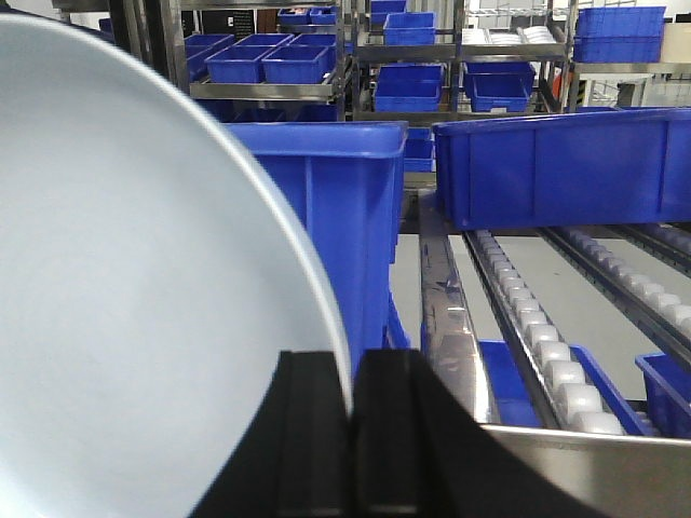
Is it more than 80 mm from the camera to the plate at (140,301)?
[A] No
[B] Yes
B
Depth check: which is nearer the camera, the surface at (233,282) or the surface at (111,359)?
[A] the surface at (111,359)
[B] the surface at (233,282)
B
What's the depth of the surface at (329,422) in this frame?
[A] 83 mm
[B] 46 mm
A
